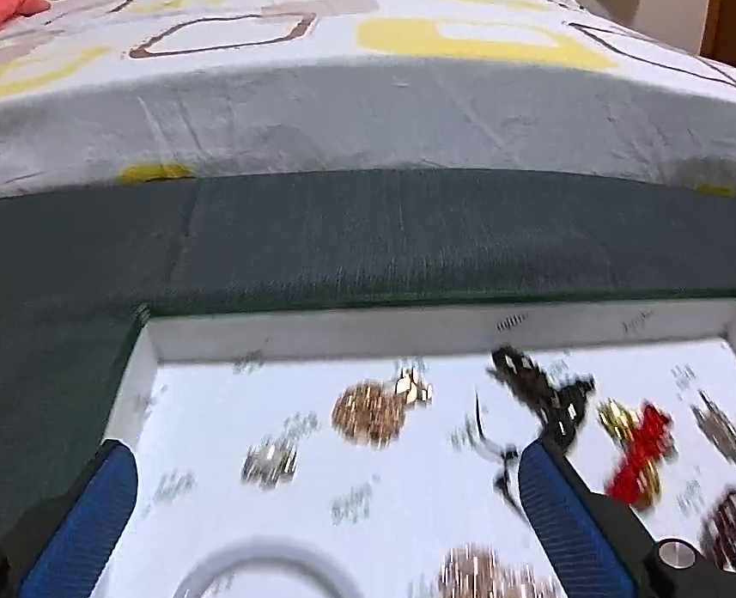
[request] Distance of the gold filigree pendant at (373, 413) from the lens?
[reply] 23.0 centimeters
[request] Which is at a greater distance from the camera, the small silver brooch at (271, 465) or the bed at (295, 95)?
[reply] The bed
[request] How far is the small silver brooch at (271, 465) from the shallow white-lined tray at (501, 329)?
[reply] 12.4 centimeters
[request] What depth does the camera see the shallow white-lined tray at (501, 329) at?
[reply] 25.0 centimeters
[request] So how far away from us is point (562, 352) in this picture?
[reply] 25.7 centimeters
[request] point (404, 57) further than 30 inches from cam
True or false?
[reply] False
